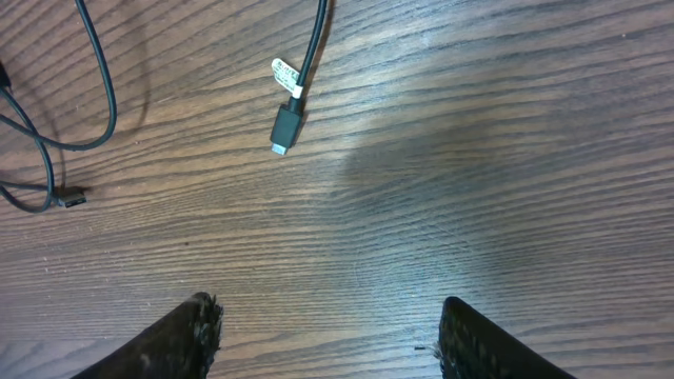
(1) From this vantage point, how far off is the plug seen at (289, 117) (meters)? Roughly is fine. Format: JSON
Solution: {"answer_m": 0.17}
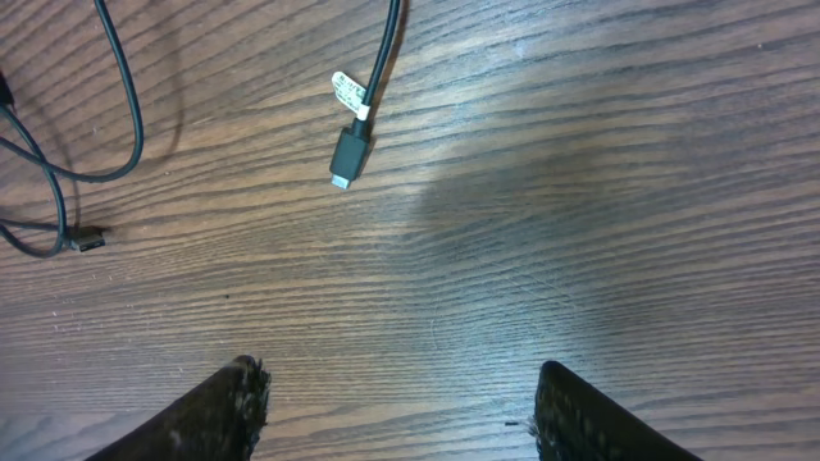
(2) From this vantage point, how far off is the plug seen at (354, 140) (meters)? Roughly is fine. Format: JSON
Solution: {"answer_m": 0.17}
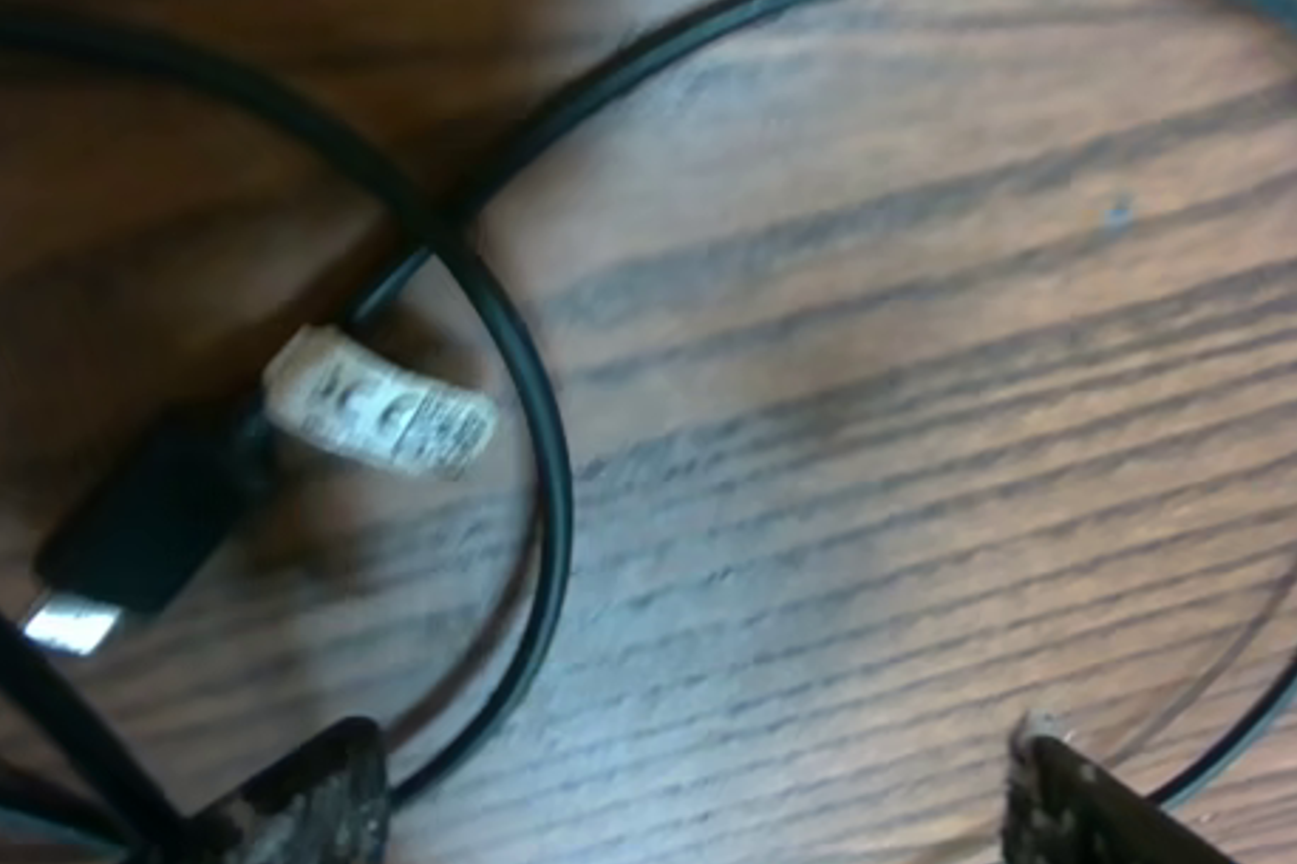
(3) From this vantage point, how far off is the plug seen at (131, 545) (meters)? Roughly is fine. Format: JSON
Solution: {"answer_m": 0.09}
